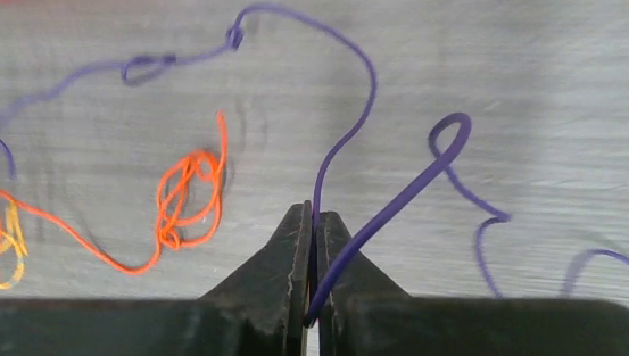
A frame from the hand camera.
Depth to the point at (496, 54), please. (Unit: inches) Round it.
~7 inches

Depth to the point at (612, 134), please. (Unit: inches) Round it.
~7 inches

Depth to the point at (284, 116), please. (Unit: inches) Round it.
~9 inches

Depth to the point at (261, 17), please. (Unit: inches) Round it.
~8 inches

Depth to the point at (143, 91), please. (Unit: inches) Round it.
~9 inches

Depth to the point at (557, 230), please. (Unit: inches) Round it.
~8 inches

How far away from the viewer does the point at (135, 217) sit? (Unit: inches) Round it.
~10 inches

